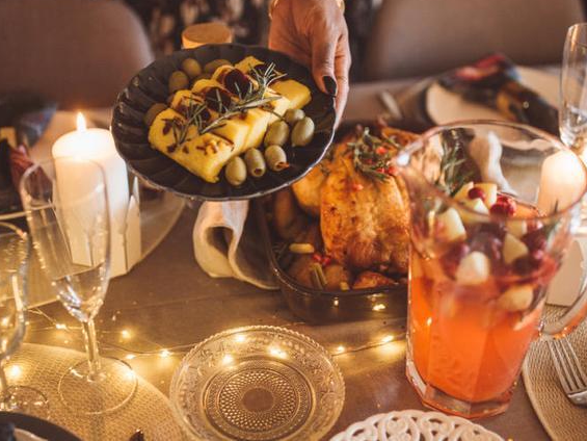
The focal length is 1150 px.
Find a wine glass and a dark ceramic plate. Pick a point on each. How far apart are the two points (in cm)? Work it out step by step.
Wine glass: at (77, 270), depth ≈ 90.9 cm
Dark ceramic plate: at (176, 173), depth ≈ 99.0 cm
Gap in the image plane ≈ 10.4 cm
Depth gap = 99.0 - 90.9 = 8.1 cm
Straight-line distance = √(gap in the image plane² + depth gap²) = √(10.4² + 8.1²) = 13.2 cm
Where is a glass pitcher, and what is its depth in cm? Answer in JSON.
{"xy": [489, 256], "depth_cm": 85.9}
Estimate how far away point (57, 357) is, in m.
0.990
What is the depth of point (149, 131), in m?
1.029
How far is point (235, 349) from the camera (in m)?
0.997
